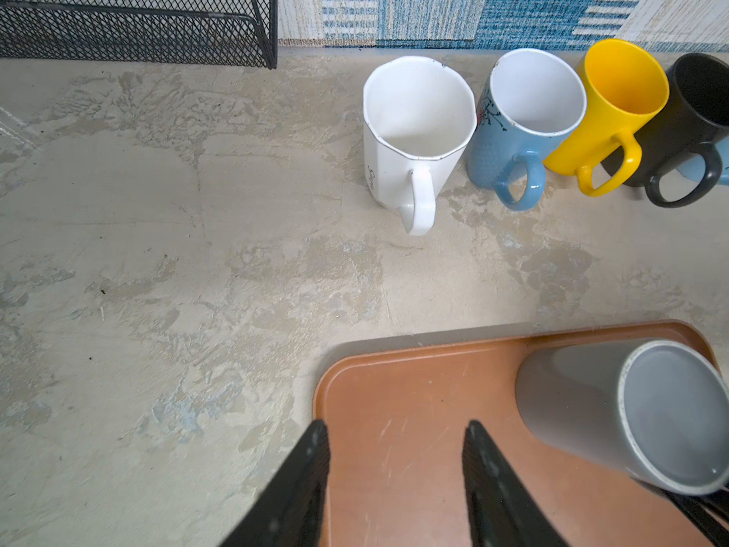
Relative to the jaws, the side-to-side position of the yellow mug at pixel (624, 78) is 22.4 centimeters right.
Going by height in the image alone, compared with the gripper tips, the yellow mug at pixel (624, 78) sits higher.
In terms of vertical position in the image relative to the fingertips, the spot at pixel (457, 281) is further up.
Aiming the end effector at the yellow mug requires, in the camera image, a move up.
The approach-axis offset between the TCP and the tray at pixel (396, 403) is 12.4 centimeters.
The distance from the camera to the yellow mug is 29.7 centimeters.
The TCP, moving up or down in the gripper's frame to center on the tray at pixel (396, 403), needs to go 13.0 centimeters down.
